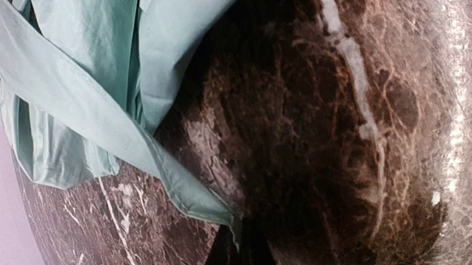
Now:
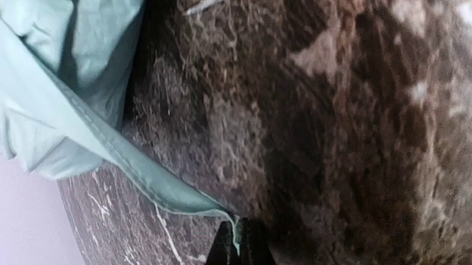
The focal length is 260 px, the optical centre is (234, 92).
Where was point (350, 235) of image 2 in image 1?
[223, 148]
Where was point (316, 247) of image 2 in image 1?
[199, 161]
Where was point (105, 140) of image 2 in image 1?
moved
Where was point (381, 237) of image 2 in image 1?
[246, 151]
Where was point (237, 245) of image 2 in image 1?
on the gripper
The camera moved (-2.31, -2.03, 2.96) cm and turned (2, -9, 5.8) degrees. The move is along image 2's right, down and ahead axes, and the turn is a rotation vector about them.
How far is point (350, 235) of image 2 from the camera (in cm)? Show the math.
In image 1: (223, 148)
Lens distortion: too large to triangulate
Depth ≈ 6.8 cm
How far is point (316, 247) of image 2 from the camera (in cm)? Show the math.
In image 1: (199, 161)
Lens distortion: too large to triangulate
Depth ≈ 7.6 cm
